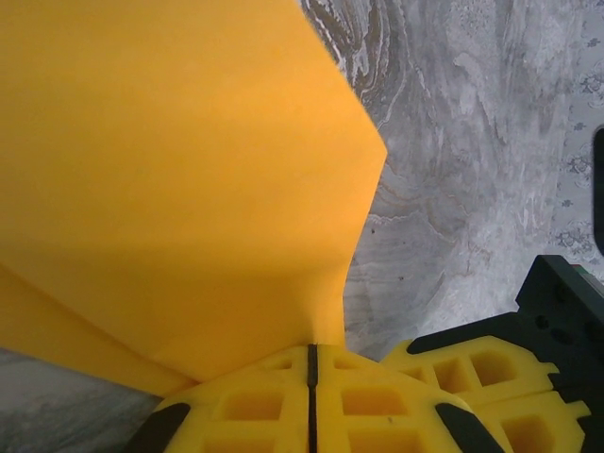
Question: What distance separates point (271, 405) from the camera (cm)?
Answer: 7.2 cm

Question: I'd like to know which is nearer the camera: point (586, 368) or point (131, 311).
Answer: point (131, 311)

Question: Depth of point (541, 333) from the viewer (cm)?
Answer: 10.8 cm

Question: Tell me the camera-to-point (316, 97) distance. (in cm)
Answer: 8.8 cm

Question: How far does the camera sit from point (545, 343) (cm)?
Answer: 10.5 cm

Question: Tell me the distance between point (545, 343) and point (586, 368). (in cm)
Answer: 1.1 cm

